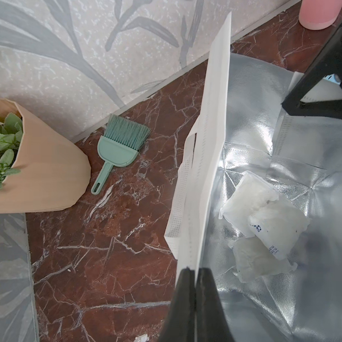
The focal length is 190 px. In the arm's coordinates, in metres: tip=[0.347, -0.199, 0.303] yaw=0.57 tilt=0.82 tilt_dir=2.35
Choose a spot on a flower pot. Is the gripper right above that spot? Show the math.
Flower pot: at (12, 175)
Spot straight below the gripper: (228, 250)
Offset right in the image ≈ -0.324 m
Offset up in the image ≈ 0.109 m
Image right, in the arm's axes = (cos(yaw), sin(yaw)) = (cos(0.57), sin(0.57)) = (0.842, 0.540)
Image up, in the arm's axes = (-sin(yaw), cos(yaw)) = (-0.540, 0.842)
Move = offset right × image right + offset up × image up = -0.324 × (0.842, 0.540) + 0.109 × (-0.540, 0.842) = (-0.332, -0.083) m
Goal = tip + move = (0.347, -0.199) + (-0.332, -0.083) = (0.015, -0.282) m
Length of the move = √((-0.332)² + (-0.083)²) = 0.342 m
Lined up (within 0.02 m)? 0.342 ≥ 0.02, so no
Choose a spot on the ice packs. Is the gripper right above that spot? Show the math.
Ice packs: at (265, 225)
Spot straight below the gripper: (228, 250)
Offset right in the image ≈ 0.061 m
Offset up in the image ≈ 0.038 m
Image right, in the arm's axes = (cos(yaw), sin(yaw)) = (cos(0.57), sin(0.57)) = (0.842, 0.540)
Image up, in the arm's axes = (-sin(yaw), cos(yaw)) = (-0.540, 0.842)
Move = offset right × image right + offset up × image up = 0.061 × (0.842, 0.540) + 0.038 × (-0.540, 0.842) = (0.031, 0.065) m
Goal = tip + move = (0.347, -0.199) + (0.031, 0.065) = (0.378, -0.134) m
Length of the move = √(0.031² + 0.065²) = 0.072 m
Lined up (within 0.02 m)? 0.072 ≥ 0.02, so no
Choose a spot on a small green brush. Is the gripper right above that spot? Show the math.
Small green brush: at (119, 145)
Spot straight below the gripper: (228, 250)
Offset right in the image ≈ -0.261 m
Offset up in the image ≈ 0.229 m
Image right, in the arm's axes = (cos(yaw), sin(yaw)) = (cos(0.57), sin(0.57)) = (0.842, 0.540)
Image up, in the arm's axes = (-sin(yaw), cos(yaw)) = (-0.540, 0.842)
Move = offset right × image right + offset up × image up = -0.261 × (0.842, 0.540) + 0.229 × (-0.540, 0.842) = (-0.343, 0.052) m
Goal = tip + move = (0.347, -0.199) + (-0.343, 0.052) = (0.004, -0.147) m
Length of the move = √((-0.343)² + 0.052²) = 0.347 m
Lined up (within 0.02 m)? 0.347 ≥ 0.02, so no
